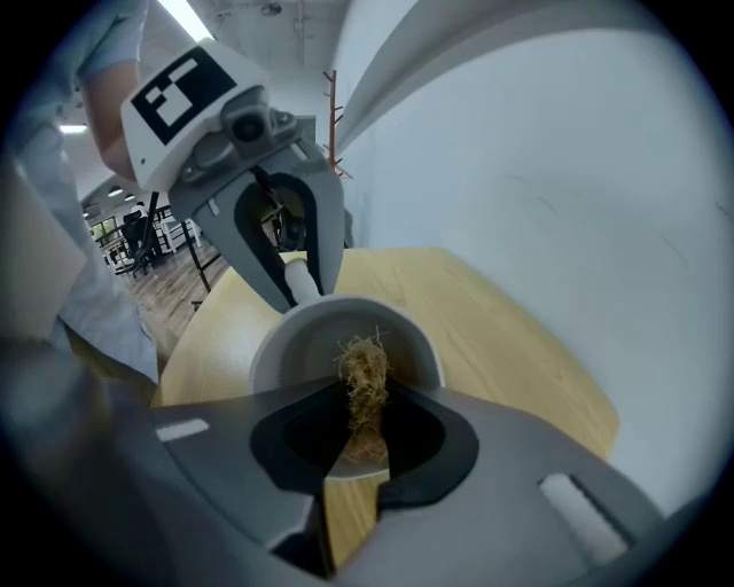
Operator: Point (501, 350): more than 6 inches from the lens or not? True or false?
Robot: True
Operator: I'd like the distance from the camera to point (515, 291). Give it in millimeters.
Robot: 310 millimeters
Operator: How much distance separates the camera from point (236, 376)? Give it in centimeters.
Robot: 15.4 centimeters
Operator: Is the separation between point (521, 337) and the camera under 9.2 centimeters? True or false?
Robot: False
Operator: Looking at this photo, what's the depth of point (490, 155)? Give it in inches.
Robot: 11.5 inches
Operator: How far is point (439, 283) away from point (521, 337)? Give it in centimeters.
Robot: 18.4 centimeters
